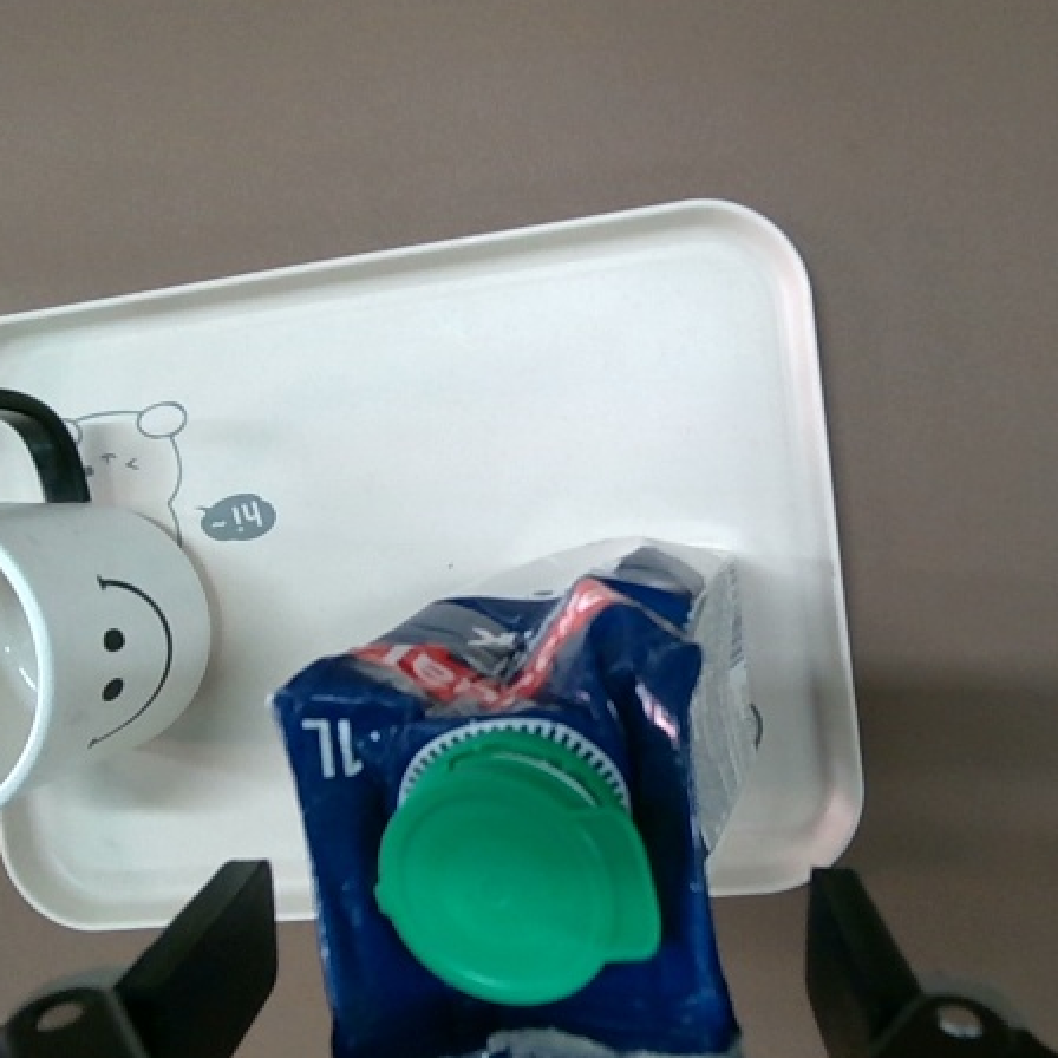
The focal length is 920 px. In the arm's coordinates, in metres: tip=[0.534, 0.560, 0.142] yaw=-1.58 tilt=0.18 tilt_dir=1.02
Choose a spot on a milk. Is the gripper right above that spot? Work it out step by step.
Milk: at (523, 865)
Going straight down, the gripper lands at: (550, 891)
Offset right in the image: about 0.009 m (measured parallel to the ground, though from here the point appears left of the landing spot)
Offset up in the image: about 0.025 m
Image right, in the arm's axes = (cos(yaw), sin(yaw)) = (cos(-1.58), sin(-1.58)) = (-0.009, -1.000)
Image up, in the arm's axes = (-sin(yaw), cos(yaw)) = (1.000, -0.009)
Move = offset right * image right + offset up * image up = 0.009 * (-0.009, -1.000) + 0.025 * (1.000, -0.009) = (0.025, -0.009) m
New position = tip + move = (0.534, 0.560) + (0.025, -0.009) = (0.559, 0.551) m
Distance to move = sqrt(0.025^2 + (-0.009)^2) = 0.027 m
Lined up (within 0.02 m)? 0.027 >= 0.02, so no
